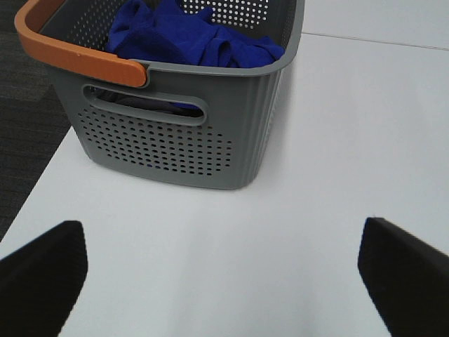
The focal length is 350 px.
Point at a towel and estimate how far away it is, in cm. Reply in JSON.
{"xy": [190, 36], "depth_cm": 48.9}
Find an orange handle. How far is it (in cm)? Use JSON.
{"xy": [71, 59], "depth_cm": 29.4}
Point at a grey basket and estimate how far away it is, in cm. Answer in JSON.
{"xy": [176, 140], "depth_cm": 36.1}
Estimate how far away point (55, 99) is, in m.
1.54
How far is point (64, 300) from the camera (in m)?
0.10
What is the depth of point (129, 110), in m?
0.34
